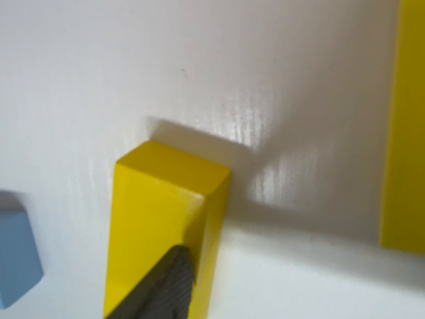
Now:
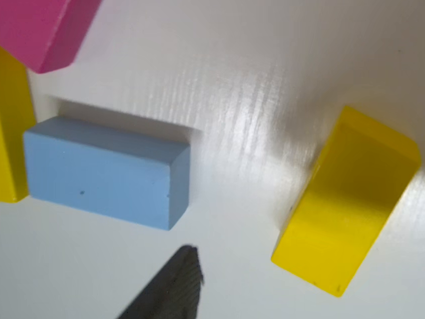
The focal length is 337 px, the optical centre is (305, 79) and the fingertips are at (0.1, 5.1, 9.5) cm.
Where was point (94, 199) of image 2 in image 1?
out of view
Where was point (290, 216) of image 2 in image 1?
[108, 274]
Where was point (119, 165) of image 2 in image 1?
out of view
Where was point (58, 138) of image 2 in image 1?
out of view
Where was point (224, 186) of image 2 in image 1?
[68, 247]
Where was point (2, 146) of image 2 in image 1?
out of view
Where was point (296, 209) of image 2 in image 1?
[109, 266]
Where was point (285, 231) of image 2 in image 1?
[107, 292]
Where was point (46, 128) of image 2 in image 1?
out of view
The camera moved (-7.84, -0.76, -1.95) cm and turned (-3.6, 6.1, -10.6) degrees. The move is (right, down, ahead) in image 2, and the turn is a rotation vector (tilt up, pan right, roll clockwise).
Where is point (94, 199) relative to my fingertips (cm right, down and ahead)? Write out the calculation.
Match in image 1: out of view, so can't triangulate
Estimated depth ≈ 13.2 cm
Right of the camera ≈ -8.3 cm
Down from the camera ≈ 4.4 cm
From the fingertips = (right, down, depth) - fingertips = (-8.3, 4.4, 13.2) - (0.1, 5.1, 9.5) = (-8.4, -0.7, 3.7) cm
Between the fingers? no
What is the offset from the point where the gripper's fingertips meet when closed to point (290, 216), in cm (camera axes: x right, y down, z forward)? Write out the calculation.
Match in image 1: (108, 274)
Lens distortion: small
Without the rotation = (108, 274) rotated by (3.6, -6.1, 10.6) degrees = (31, 216)
Disparity in x = 31 - 290 = -259 px
Pixels from centre = 31 - 305 = -274 px
Depth = (focal length * move right - pixels from centre * move ahead) / disparity = (337 * (-7.84) - (-274) * (-1.95)) / (-259) = (-2642.08 - 534.3) / (-259) = -3176.38 / (-259) = 12.3 cm
Right of the camera ≈ -0.5 cm
Down from the camera ≈ 4.6 cm
From the fingertips = (right, down, depth) - fingertips = (-0.5, 4.6, 12.3) - (0.1, 5.1, 9.5) = (-0.6, -0.5, 2.8) cm
Between the fingers? no
